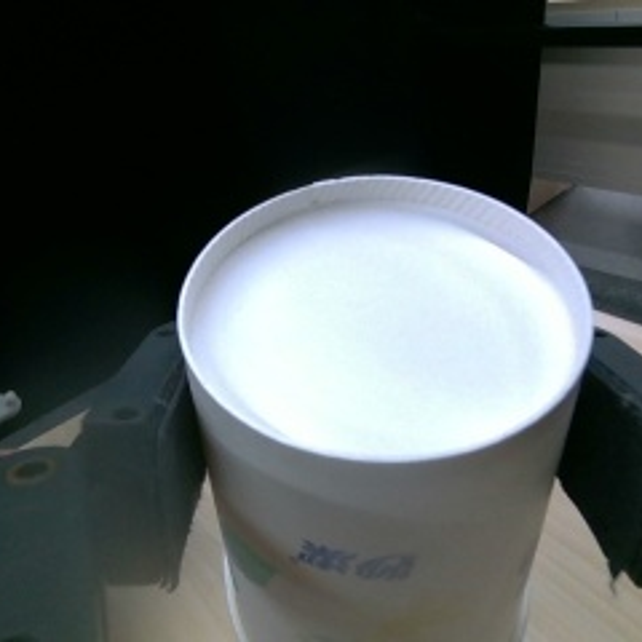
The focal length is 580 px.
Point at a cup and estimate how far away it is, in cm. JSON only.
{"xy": [383, 300], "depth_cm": 8.2}
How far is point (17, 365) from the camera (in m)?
0.764
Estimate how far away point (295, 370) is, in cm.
7.6
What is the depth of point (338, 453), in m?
0.063
